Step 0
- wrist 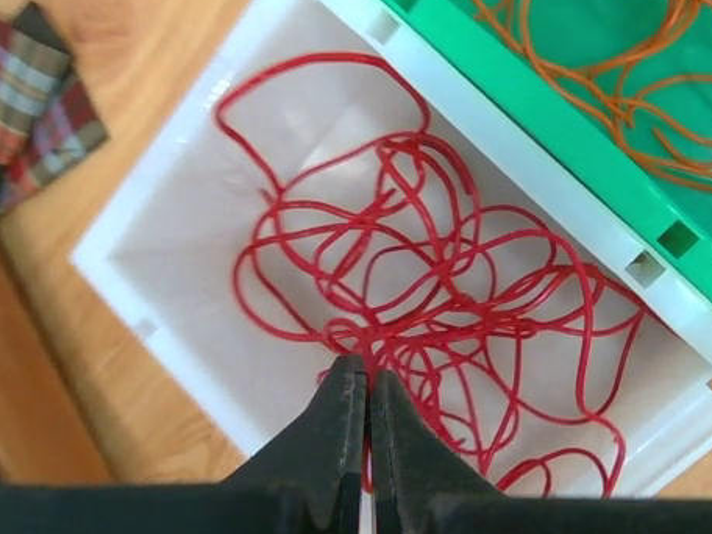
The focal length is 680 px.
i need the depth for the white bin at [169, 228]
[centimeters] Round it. Approx. 21 centimetres.
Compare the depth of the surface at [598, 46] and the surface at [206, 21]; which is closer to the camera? The surface at [598, 46].
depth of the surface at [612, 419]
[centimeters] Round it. Approx. 21 centimetres.
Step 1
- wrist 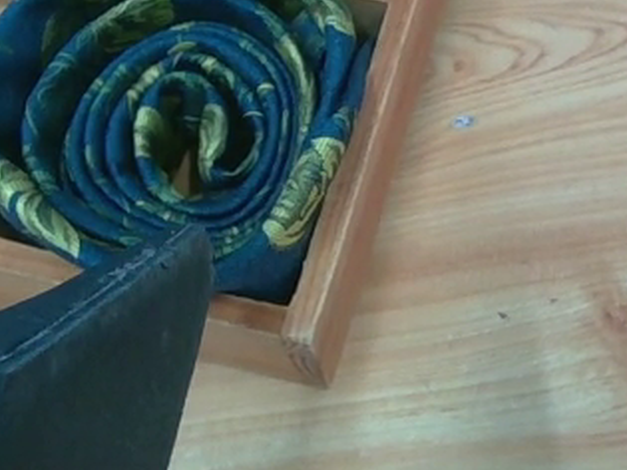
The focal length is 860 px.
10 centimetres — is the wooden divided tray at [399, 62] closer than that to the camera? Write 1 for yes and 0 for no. 0
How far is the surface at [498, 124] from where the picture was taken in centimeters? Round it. Approx. 25 centimetres.
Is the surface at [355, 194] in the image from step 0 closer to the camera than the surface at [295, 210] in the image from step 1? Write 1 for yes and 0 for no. 0
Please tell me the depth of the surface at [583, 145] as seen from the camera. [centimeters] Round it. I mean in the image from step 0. Approx. 16 centimetres.
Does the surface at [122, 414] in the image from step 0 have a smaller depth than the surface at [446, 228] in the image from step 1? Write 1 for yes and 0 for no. 0
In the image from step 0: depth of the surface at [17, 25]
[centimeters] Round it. Approx. 30 centimetres.
